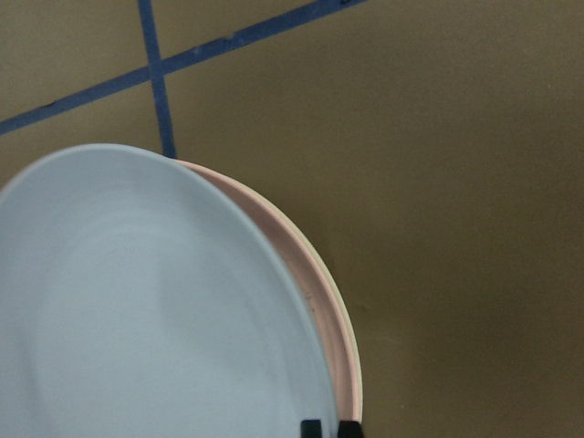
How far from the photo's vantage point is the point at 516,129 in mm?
199

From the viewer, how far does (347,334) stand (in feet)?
0.664

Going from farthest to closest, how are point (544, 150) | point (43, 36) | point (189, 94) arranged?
point (43, 36) → point (189, 94) → point (544, 150)

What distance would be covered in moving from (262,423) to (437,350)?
93mm

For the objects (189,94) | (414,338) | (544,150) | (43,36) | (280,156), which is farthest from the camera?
(43,36)

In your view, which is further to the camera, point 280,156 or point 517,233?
point 280,156

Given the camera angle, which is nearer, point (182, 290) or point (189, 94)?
point (182, 290)

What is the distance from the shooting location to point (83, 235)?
0.212 metres

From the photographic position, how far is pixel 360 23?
223 mm

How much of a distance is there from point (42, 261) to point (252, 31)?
0.170 metres

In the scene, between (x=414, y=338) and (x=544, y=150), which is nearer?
(x=544, y=150)

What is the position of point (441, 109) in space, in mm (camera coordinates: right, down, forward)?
(74, -54, 210)

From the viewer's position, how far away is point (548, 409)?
196 mm

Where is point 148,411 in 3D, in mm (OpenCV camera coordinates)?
(-70, 93, 202)

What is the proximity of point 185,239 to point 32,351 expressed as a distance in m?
0.105

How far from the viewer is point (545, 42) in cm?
19.3

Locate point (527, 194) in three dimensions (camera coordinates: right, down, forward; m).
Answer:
(0.110, -0.011, 0.198)

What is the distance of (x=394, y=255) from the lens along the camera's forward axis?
22.0 centimetres

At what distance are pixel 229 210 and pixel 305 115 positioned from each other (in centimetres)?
7.4

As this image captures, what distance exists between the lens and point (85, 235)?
21.2cm

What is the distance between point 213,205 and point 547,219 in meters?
0.156

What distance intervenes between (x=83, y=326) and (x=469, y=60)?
0.765 ft

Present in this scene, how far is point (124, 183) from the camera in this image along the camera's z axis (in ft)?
0.677
